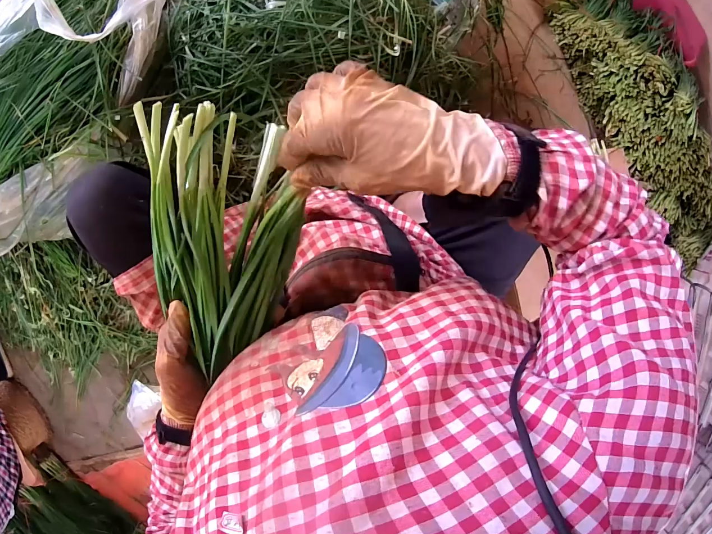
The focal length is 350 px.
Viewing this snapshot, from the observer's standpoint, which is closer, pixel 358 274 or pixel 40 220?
pixel 358 274

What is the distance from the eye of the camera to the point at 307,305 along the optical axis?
1.064 ft

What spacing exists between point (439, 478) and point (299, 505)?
6.9 cm

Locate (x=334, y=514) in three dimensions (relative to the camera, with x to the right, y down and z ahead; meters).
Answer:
(-0.006, 0.111, 0.126)

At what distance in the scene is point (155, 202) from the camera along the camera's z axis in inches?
8.47

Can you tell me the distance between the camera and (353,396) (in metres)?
0.194

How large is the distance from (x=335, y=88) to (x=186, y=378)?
257 mm

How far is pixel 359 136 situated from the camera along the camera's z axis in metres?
0.193

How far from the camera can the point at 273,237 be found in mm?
265

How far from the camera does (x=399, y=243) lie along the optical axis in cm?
35.2

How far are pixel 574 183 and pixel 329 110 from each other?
0.170 m

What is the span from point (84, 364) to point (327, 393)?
0.920 metres

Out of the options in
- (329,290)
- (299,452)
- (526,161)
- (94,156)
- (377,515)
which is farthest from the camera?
(377,515)

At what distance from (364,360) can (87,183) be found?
303mm

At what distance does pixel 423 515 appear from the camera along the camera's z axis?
0.917m

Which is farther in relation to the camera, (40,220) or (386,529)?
(386,529)

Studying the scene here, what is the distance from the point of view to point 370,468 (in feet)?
0.467

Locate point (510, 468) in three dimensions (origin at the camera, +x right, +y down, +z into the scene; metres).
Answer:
(0.078, 0.099, 0.137)

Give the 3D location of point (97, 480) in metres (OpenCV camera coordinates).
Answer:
(-0.860, 0.801, 0.797)

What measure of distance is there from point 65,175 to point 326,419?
547 mm

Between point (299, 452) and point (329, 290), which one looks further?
point (329, 290)

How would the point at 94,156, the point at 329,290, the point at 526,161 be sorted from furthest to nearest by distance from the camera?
the point at 94,156 > the point at 329,290 > the point at 526,161

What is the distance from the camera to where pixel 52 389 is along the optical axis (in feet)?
2.399
